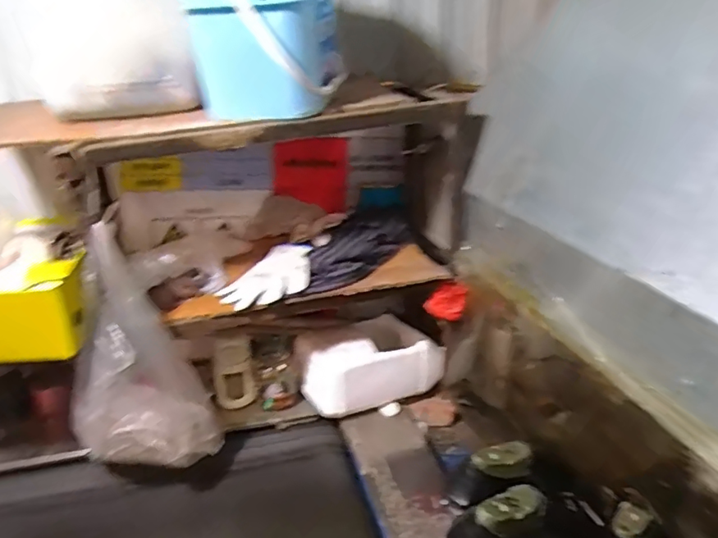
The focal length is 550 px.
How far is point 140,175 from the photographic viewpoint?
3.501ft

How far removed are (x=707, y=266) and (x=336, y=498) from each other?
24.61 inches

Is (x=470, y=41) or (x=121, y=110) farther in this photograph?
(x=470, y=41)

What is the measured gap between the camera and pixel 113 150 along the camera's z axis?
75.7cm

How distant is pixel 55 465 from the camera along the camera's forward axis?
3.061 feet

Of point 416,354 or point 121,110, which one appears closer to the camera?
point 121,110

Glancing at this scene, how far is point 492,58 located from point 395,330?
603 mm

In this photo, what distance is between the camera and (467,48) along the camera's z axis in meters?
1.143

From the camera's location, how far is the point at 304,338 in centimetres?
113.1

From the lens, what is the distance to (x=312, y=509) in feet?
2.829

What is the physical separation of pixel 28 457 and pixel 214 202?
22.37 inches

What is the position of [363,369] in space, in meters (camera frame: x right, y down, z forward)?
(0.007, 0.189, 1.030)

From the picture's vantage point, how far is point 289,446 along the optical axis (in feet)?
3.250

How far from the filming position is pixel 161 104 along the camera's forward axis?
850 millimetres

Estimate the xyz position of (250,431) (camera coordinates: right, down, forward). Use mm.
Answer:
(-204, 306, 1017)

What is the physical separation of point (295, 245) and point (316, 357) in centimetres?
21.7

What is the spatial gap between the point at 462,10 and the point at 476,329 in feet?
2.083

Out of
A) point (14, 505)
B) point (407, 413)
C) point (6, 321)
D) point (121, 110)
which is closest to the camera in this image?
point (6, 321)

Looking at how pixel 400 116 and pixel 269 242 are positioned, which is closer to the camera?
pixel 400 116

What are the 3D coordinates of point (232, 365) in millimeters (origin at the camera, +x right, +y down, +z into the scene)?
(-248, 189, 1058)

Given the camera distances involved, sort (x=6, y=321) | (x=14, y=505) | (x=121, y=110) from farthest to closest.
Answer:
(x=14, y=505)
(x=121, y=110)
(x=6, y=321)

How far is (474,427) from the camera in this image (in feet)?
3.674

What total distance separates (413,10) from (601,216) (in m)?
0.638
